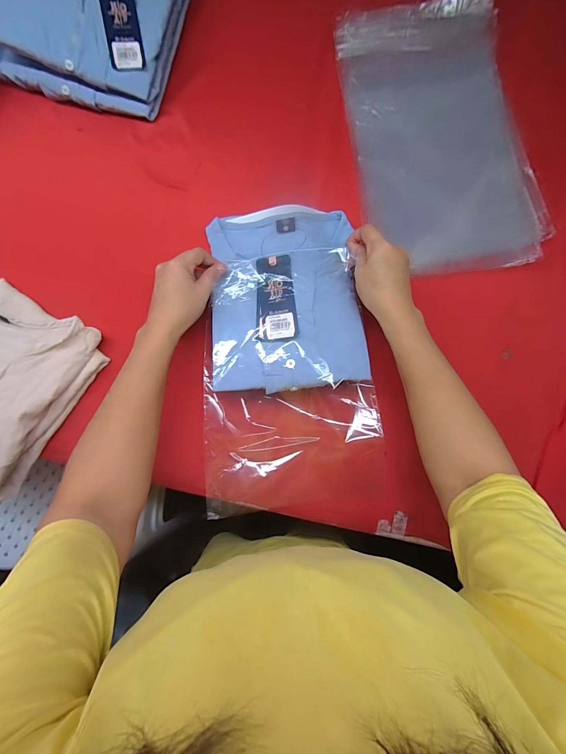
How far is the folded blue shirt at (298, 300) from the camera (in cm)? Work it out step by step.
Endpoints: (287, 205), (287, 390)
Physical span ≈ 24.4 cm
Apparent span = 390 − 205 = 185 px
Focal length ≈ 310 px
Distance = focal length × physical span ÷ apparent span = 310 × 24.4 ÷ 185 = 40.9 cm
